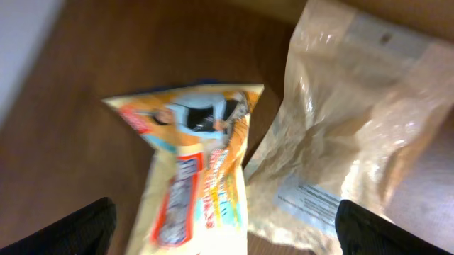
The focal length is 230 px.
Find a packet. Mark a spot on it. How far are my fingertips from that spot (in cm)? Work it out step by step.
Where the fingertips would meet: pixel (224, 211), depth ≈ 9.5 cm
Packet: pixel (369, 91), depth ≈ 19.2 cm
Forward = object depth − fingertip depth = 19.2 − 9.5 = 9.7 cm
Right of the fingertips ≈ 12.2 cm
Down from the fingertips ≈ -6.4 cm
Straight-line distance = √(forward² + right² + down²) = √(9.7² + 12.2² + (-6.4)²) = 16.8 cm
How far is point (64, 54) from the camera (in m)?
0.295
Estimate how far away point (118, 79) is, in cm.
27.7
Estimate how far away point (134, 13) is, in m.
0.285
